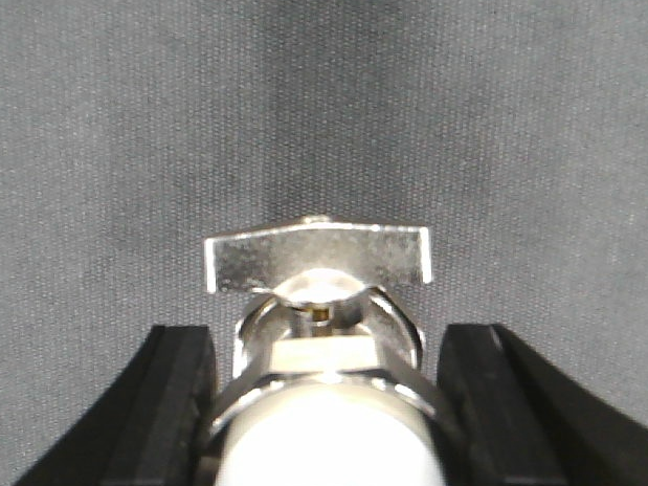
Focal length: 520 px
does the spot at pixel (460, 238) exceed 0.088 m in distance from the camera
yes
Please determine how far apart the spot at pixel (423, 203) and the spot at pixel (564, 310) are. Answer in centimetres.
Close to 6.6 cm.
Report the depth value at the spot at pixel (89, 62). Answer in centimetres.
Roughly 19.1 cm from the viewpoint.
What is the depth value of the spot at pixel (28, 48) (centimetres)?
19.0 cm.
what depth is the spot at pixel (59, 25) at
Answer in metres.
Close to 0.188 m.
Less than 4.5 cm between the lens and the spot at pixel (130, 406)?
no
